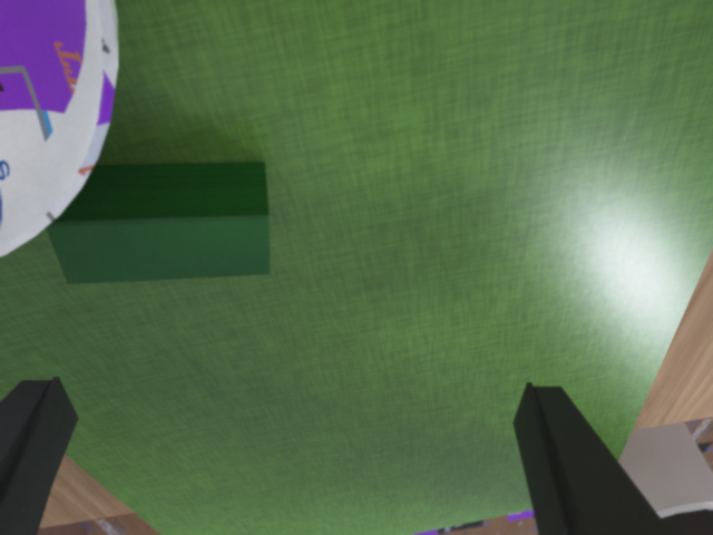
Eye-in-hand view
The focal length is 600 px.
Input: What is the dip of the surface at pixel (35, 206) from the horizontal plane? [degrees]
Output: 82°
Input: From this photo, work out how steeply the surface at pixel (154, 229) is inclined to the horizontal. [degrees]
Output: 1°
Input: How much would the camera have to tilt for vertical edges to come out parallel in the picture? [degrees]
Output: 42°
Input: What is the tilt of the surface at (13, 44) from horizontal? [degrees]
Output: 32°
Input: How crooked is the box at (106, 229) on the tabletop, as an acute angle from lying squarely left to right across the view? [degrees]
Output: 5°
